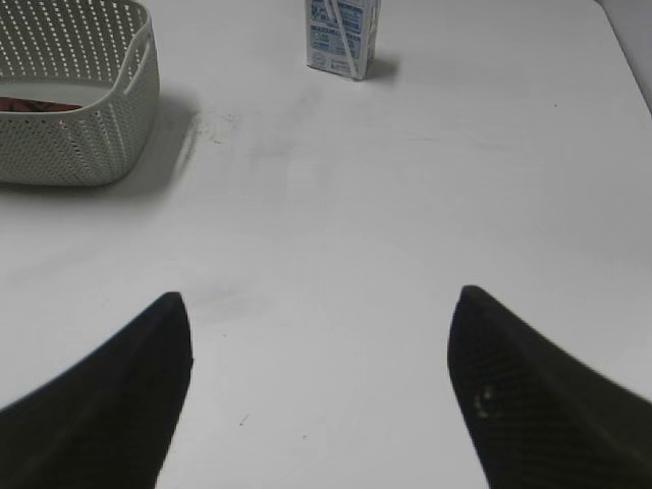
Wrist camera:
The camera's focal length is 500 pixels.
Sideways adjustment for the cola near (36,104)?
22.5 centimeters to the left
How far off is the cola near (36,104) from whoever took this picture?
40.6 centimeters
